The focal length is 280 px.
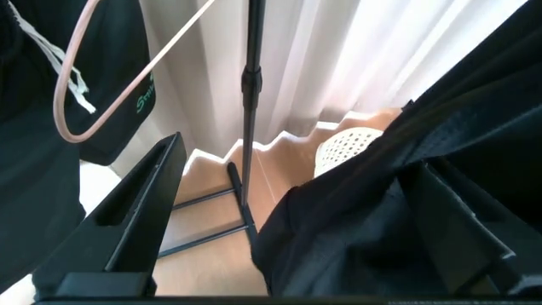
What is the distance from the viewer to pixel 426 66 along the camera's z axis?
1.201 meters

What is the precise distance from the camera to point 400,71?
46.19 inches

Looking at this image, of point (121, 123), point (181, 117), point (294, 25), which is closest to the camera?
point (121, 123)

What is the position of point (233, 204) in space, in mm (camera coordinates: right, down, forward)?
(-165, 226, 1221)

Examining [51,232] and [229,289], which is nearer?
[51,232]

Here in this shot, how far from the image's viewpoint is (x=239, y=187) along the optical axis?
122.1 cm

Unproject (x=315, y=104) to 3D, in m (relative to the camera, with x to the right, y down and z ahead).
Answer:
(0.179, -0.196, 1.140)

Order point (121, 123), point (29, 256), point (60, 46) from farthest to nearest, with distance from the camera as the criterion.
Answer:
1. point (121, 123)
2. point (29, 256)
3. point (60, 46)

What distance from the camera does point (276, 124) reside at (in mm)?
1232

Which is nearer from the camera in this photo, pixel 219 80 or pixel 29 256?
pixel 29 256

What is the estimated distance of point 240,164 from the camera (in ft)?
4.259

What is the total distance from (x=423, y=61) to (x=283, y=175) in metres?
0.766

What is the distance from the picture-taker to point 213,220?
117.7 cm

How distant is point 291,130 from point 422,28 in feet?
2.113

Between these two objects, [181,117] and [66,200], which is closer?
[66,200]

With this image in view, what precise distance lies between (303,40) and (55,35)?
645 mm

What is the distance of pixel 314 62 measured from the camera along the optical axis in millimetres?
928

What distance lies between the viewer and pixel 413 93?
1402mm

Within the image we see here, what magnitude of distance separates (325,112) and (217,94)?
596mm

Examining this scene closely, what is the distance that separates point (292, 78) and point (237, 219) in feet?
2.045

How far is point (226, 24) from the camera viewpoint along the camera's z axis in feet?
2.243

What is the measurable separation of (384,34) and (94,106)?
0.869m

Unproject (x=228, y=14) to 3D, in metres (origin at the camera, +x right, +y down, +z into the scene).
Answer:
(-0.102, -0.329, 0.663)
